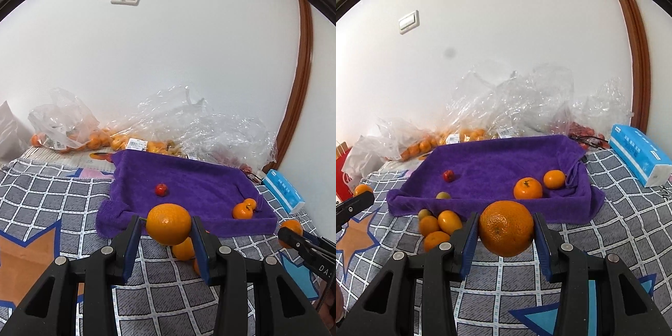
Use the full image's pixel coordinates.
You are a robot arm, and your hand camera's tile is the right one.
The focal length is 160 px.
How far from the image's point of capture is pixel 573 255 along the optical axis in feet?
0.216

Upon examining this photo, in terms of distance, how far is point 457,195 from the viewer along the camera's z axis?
276 millimetres

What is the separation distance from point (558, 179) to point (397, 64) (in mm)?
664

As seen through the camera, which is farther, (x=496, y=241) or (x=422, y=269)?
(x=496, y=241)

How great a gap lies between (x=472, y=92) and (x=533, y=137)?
221mm

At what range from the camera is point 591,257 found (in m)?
0.066

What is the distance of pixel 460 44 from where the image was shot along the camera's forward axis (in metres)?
0.385

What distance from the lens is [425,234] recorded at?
0.196 metres

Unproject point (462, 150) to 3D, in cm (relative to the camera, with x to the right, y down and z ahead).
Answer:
(-10.4, -4.6, 39.3)

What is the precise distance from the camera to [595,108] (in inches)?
14.96

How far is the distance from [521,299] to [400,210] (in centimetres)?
24.9

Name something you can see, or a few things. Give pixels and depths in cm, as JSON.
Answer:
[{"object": "checked cloth", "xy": [632, 220], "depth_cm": 16.2}, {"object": "purple towel tray", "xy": [503, 157], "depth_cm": 35.8}]

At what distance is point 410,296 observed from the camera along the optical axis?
4.6cm

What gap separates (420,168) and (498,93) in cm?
29.2

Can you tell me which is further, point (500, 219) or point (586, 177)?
point (586, 177)

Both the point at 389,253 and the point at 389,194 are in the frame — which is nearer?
the point at 389,253

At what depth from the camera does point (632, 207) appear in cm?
17.8

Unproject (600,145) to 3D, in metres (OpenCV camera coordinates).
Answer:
(0.241, -0.058, 0.345)
